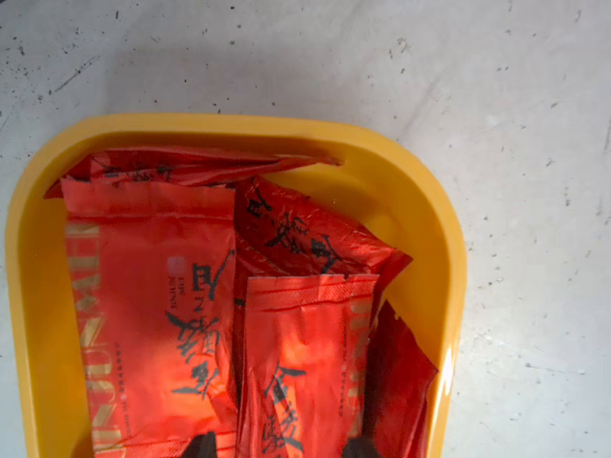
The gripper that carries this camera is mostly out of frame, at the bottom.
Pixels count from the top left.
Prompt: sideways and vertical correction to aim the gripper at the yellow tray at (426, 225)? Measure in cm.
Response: right 5.0, then up 4.1

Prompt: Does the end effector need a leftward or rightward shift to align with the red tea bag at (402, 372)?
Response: right

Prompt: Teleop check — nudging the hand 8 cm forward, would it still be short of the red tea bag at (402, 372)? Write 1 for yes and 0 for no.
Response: 0

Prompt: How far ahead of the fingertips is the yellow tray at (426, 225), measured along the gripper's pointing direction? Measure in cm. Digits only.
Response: 5.4

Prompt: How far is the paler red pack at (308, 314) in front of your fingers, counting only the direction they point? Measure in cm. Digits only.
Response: 4.5

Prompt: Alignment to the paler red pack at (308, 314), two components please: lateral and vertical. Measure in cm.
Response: right 0.9, then up 1.2

